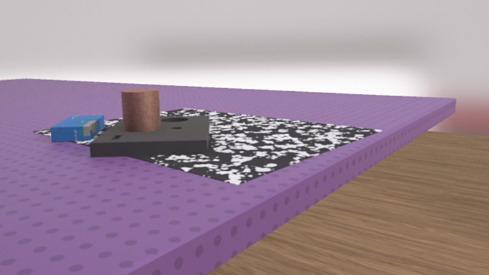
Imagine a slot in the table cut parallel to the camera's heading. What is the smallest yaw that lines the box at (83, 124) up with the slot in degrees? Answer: 8
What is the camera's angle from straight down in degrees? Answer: 78
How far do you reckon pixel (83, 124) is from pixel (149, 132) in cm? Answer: 9.4
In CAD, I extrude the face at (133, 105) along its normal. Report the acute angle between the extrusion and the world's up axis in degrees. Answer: 90
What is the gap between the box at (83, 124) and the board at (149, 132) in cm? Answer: 2.3
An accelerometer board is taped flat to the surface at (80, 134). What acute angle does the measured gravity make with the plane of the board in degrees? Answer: 0
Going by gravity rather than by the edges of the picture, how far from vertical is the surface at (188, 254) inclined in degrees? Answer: 0
